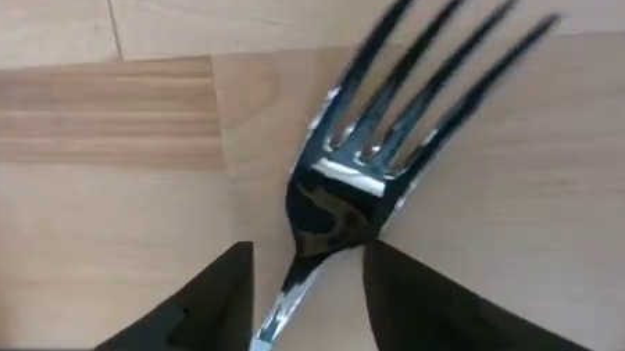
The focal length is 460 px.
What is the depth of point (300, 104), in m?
0.103
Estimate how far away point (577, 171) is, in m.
0.098
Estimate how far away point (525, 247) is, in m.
0.107
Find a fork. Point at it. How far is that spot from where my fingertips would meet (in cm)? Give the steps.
Where the fingertips would meet: pixel (306, 259), depth ≈ 10.9 cm
Fork: pixel (352, 183), depth ≈ 9.9 cm
Forward = object depth - fingertip depth = 9.9 - 10.9 = -1.0 cm
Right of the fingertips ≈ 0.9 cm
Down from the fingertips ≈ -1.8 cm
Straight-line distance = √(forward² + right² + down²) = √((-1.0)² + 0.9² + (-1.8)²) = 2.2 cm
